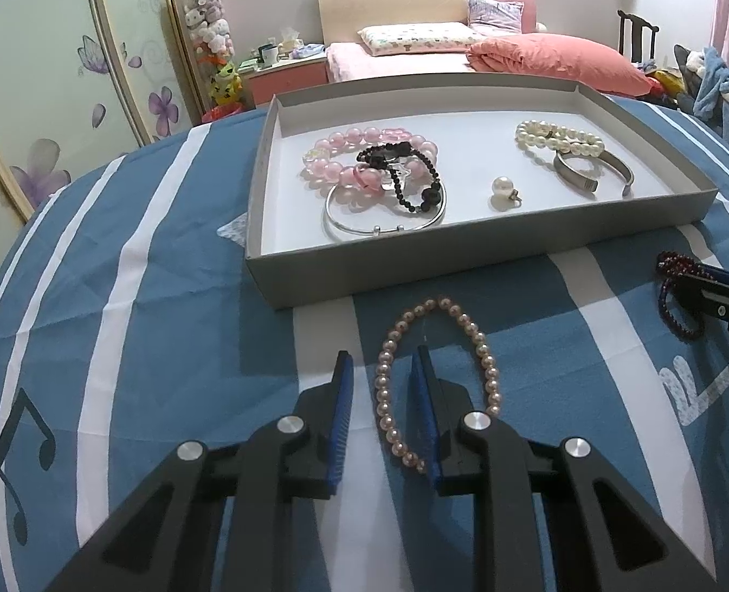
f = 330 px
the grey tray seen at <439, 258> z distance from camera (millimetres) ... 138
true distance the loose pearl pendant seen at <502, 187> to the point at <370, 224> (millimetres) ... 80
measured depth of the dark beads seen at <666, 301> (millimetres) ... 127
